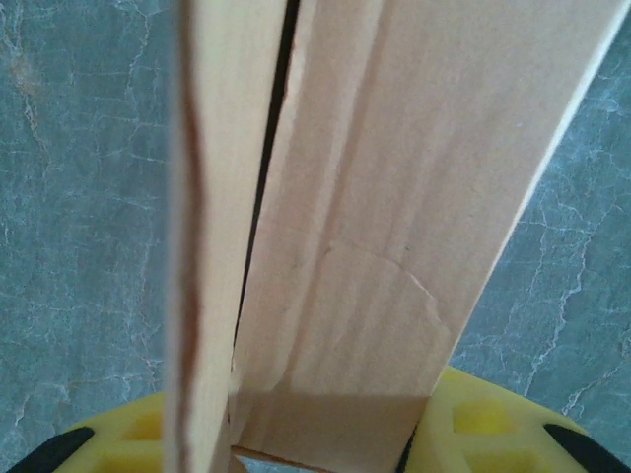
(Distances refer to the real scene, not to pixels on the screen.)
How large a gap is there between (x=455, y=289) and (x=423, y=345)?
0.038 ft

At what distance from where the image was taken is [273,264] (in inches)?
2.42

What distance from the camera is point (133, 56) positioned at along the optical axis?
0.506 ft

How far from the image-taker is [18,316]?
0.635 feet

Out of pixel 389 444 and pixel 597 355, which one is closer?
pixel 389 444

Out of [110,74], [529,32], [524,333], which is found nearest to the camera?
[529,32]

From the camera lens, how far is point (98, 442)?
61mm

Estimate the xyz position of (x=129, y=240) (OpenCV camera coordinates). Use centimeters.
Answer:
(-8.3, 0.2, 17.8)

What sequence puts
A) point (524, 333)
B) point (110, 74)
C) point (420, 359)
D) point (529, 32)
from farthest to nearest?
1. point (524, 333)
2. point (110, 74)
3. point (420, 359)
4. point (529, 32)

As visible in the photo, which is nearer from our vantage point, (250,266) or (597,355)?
(250,266)

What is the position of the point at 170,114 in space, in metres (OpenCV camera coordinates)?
(-0.058, -0.051, 0.160)

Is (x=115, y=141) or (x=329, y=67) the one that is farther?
(x=115, y=141)

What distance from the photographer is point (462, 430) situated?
7.1cm

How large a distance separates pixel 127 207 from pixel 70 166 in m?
0.030

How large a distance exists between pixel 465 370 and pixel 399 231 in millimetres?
157

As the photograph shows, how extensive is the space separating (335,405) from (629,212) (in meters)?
0.161

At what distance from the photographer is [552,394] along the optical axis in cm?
18.8

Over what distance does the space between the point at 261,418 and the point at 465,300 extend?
45mm

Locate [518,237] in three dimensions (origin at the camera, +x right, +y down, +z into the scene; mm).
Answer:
(89, 0, 166)

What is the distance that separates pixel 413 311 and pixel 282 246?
0.077 feet

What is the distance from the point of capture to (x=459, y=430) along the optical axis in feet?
0.232

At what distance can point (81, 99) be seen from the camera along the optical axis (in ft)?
0.526

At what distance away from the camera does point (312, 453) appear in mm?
78
